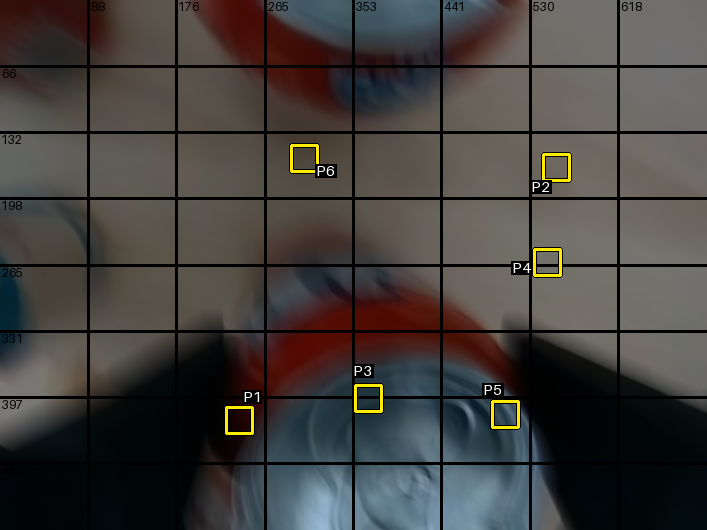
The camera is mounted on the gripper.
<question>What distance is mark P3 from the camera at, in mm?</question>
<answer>80 mm</answer>
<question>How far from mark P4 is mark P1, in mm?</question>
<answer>167 mm</answer>
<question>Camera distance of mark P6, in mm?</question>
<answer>189 mm</answer>
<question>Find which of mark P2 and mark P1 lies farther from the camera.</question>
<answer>mark P2</answer>
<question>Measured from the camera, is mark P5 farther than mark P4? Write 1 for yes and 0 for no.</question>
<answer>0</answer>
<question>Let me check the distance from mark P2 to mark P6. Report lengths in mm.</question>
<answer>105 mm</answer>
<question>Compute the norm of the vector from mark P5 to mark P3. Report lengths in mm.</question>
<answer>24 mm</answer>
